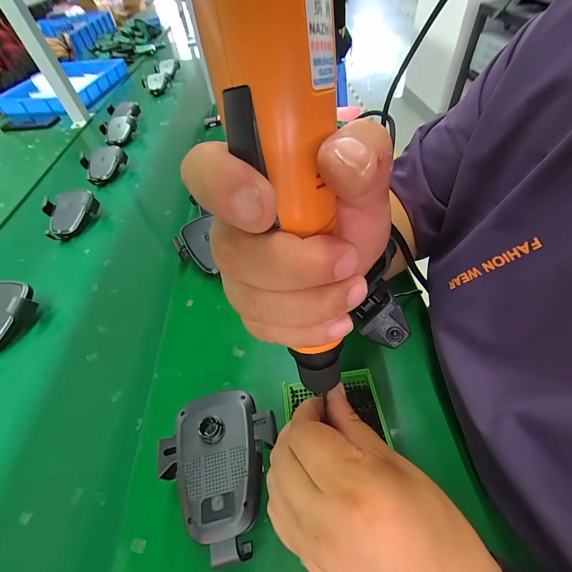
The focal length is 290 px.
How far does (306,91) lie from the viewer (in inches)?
3.35

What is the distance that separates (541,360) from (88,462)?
0.413 meters

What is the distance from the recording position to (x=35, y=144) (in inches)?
29.93

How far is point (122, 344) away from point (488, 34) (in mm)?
2391

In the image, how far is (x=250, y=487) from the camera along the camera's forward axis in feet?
0.690

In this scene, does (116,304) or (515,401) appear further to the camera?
(116,304)

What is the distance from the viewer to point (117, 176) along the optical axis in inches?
25.32

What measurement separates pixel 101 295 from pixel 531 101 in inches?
20.49

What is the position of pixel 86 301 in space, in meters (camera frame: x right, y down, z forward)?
(-0.308, 0.024, 0.440)

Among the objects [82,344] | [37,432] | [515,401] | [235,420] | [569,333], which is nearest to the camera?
[569,333]

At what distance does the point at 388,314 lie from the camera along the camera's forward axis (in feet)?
0.638

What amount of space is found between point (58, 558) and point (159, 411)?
134 mm

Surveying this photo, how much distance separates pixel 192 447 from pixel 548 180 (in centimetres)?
31.3

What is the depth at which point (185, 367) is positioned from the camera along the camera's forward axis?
0.339 meters

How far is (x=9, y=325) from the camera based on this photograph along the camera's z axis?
390 mm

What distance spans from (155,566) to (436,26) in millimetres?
2365

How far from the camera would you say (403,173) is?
0.932ft

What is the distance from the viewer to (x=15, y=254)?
519 millimetres

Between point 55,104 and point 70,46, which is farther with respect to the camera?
point 70,46

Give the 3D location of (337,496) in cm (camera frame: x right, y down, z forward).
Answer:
(2.6, 10.5, 14.3)

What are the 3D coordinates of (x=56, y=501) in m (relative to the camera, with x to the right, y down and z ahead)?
(-0.226, 0.212, 0.280)

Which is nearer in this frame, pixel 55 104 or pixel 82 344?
pixel 82 344

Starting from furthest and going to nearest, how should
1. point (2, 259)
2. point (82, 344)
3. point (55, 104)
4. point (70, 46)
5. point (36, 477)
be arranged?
point (70, 46)
point (55, 104)
point (2, 259)
point (82, 344)
point (36, 477)
